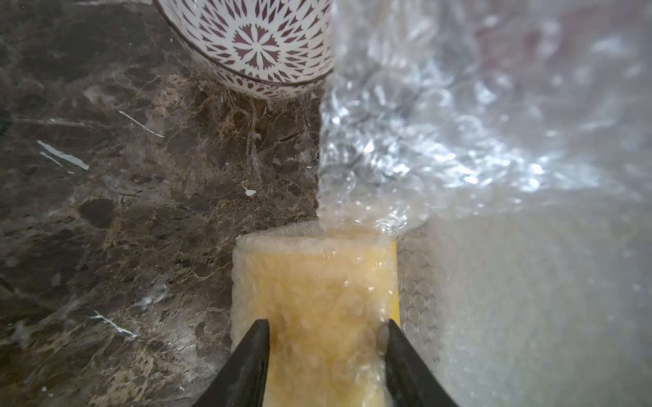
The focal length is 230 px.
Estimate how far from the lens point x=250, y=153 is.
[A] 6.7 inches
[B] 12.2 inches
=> A
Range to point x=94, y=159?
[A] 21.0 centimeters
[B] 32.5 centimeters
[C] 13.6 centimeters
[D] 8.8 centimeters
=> C
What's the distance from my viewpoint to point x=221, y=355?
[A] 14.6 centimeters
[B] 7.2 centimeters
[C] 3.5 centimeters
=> A
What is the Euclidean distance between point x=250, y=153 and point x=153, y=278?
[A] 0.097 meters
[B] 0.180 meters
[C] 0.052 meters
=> A
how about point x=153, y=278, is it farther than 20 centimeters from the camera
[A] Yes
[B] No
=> B
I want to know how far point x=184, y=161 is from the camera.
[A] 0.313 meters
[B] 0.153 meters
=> B
